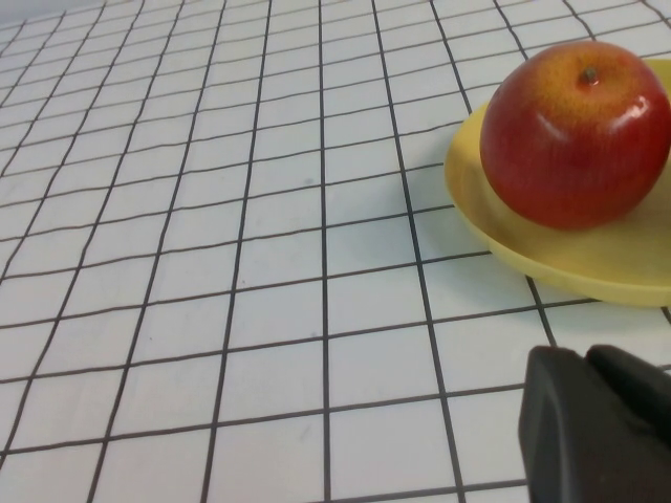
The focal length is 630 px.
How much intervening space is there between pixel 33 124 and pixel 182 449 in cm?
35.9

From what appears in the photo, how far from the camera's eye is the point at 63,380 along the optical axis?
307mm

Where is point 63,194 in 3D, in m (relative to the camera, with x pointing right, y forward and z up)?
(-0.180, 0.430, 0.048)

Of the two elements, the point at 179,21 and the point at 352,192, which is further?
the point at 179,21

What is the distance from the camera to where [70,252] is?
38.2 centimetres

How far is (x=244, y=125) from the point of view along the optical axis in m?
0.45

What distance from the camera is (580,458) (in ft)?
0.24

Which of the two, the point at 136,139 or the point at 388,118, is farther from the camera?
the point at 136,139

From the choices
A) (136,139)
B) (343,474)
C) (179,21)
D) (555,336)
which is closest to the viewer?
(343,474)

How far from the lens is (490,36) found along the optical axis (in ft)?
1.57

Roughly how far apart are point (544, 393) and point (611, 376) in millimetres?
11

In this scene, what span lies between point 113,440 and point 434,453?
0.14 metres

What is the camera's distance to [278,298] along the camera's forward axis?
319 mm

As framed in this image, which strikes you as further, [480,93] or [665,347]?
[480,93]

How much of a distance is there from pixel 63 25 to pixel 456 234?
54.0cm

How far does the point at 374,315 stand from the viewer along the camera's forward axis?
0.30 meters

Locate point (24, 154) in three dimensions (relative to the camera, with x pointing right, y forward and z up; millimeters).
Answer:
(-230, 480, 83)

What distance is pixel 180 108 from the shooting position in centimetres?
48.8

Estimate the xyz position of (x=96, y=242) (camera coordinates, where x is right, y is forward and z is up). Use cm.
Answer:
(-14.1, 38.4, 1.4)

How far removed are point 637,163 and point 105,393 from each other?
0.25m

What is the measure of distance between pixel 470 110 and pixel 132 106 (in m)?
0.26

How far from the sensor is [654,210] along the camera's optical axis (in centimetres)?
30.9

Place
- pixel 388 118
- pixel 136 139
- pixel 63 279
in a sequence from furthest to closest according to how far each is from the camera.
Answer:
pixel 136 139 > pixel 388 118 > pixel 63 279
